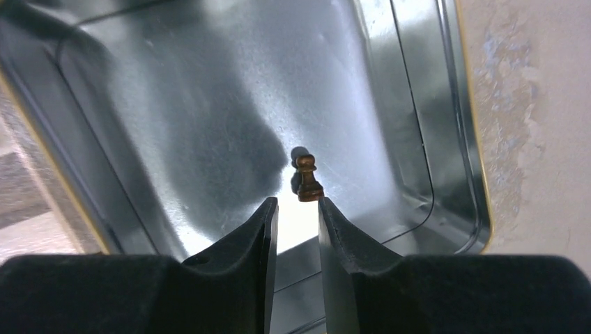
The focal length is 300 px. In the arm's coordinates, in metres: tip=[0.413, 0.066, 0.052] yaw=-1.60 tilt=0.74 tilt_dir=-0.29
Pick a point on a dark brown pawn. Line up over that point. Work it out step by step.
Dark brown pawn: pixel (311, 191)
Spot straight below the gripper: (283, 184)
Gap right in the image ≈ 0.013 m
Gap up in the image ≈ -0.002 m
Image right, in the arm's axes = (cos(yaw), sin(yaw)) = (cos(-1.60), sin(-1.60)) = (-0.029, -1.000)
Image up, in the arm's axes = (-sin(yaw), cos(yaw)) = (1.000, -0.029)
Move = gap right * image right + gap up * image up = 0.013 * (-0.029, -1.000) + (-0.002) * (1.000, -0.029) = (-0.002, -0.013) m
Target = tip + move = (0.413, 0.066) + (-0.002, -0.013) = (0.411, 0.053) m
Length of the move = sqrt((-0.002)^2 + (-0.013)^2) = 0.013 m
Lined up already (within 0.02 m)? 0.013 < 0.02, so yes
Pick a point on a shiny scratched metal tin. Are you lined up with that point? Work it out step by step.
Shiny scratched metal tin: pixel (175, 92)
Spot straight below the gripper: (283, 184)
Gap right in the image ≈ -0.060 m
Gap up in the image ≈ 0.054 m
Image right, in the arm's axes = (cos(yaw), sin(yaw)) = (cos(-1.60), sin(-1.60)) = (-0.029, -1.000)
Image up, in the arm's axes = (-sin(yaw), cos(yaw)) = (1.000, -0.029)
Move = gap right * image right + gap up * image up = -0.060 * (-0.029, -1.000) + 0.054 * (1.000, -0.029) = (0.056, 0.058) m
Target = tip + move = (0.413, 0.066) + (0.056, 0.058) = (0.469, 0.124) m
Length of the move = sqrt(0.056^2 + 0.058^2) = 0.081 m
Lined up (within 0.02 m)? 0.081 >= 0.02, so no
